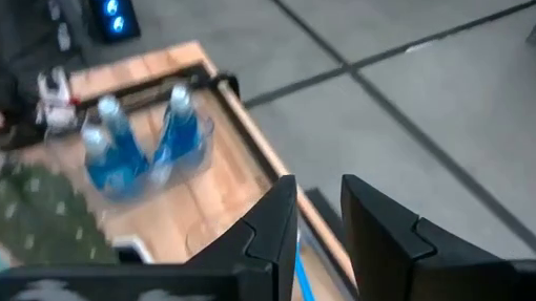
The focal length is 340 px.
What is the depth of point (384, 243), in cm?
7.1
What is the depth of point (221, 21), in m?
2.485
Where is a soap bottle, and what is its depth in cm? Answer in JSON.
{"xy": [114, 117], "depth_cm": 54.2}
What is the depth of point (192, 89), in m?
0.796
